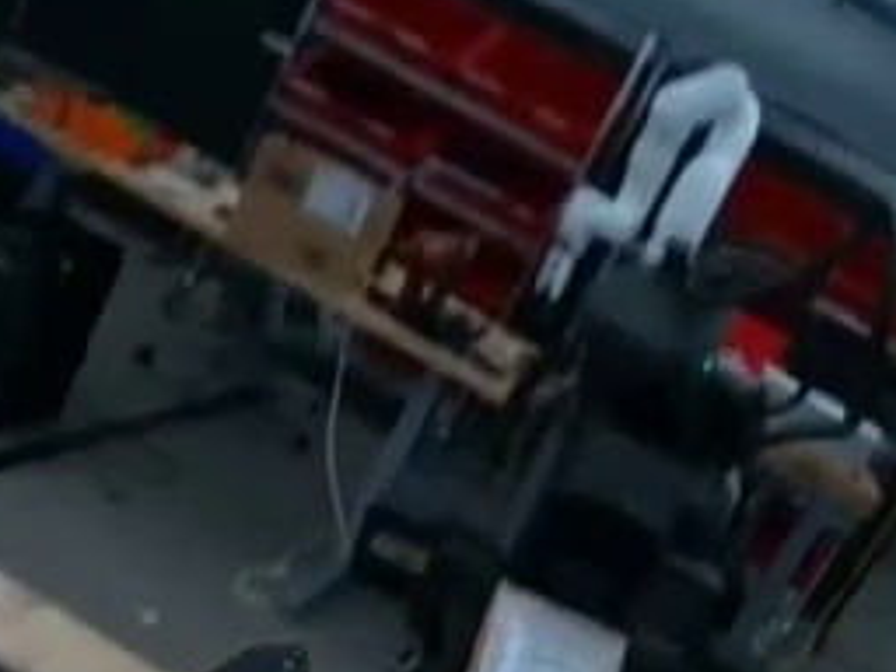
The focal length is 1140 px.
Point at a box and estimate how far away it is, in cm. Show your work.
Location: (313, 215)
Endpoints: (244, 185), (379, 252)
Span in pixels = √((379 - 244)² + (252 - 185)²) = 151 px
True span ≈ 35.4 cm
Depth = focal length · true span / span in pixels = 1140 · 35.4 / 151 = 267.3 cm
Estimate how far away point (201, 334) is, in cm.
429.6
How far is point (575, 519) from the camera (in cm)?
44.6
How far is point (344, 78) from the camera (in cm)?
427.2
